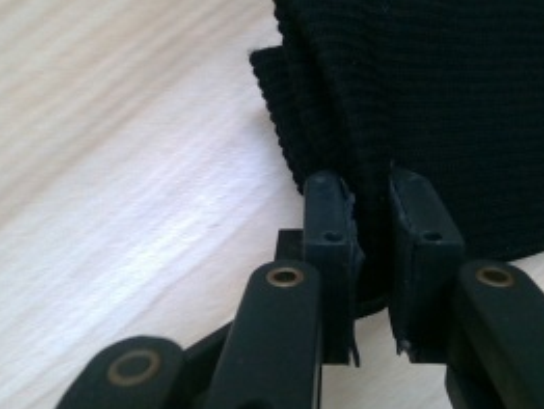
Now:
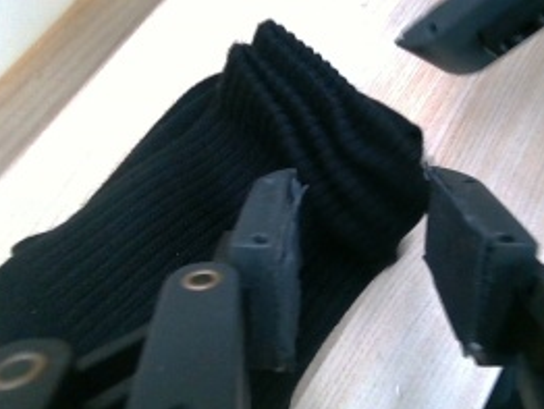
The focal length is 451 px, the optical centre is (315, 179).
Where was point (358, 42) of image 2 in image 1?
out of view
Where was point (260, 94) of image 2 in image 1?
moved
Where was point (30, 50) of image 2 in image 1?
out of view
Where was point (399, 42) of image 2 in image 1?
moved
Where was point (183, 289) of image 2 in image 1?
on the gripper
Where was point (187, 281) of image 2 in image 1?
on the gripper
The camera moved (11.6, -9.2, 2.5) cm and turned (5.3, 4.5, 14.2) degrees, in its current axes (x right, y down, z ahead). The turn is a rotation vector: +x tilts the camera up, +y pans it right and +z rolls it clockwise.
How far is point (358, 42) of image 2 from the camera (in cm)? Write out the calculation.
Same point in image 1: out of view, so can't triangulate
Depth by eye ≈ 17.9 cm
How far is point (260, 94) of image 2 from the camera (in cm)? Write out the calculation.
Same point in image 1: it moved, so can't triangulate
Depth by eye ≈ 12.3 cm
